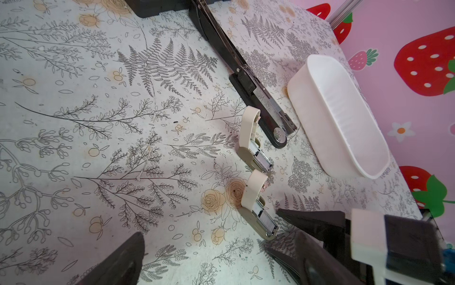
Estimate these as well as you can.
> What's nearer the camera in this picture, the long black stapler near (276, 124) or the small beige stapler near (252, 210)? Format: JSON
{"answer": "small beige stapler"}
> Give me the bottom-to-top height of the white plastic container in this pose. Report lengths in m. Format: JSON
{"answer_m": 0.068}
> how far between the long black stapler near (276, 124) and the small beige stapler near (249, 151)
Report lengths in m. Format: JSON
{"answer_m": 0.100}
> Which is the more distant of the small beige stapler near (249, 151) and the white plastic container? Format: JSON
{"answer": "white plastic container"}
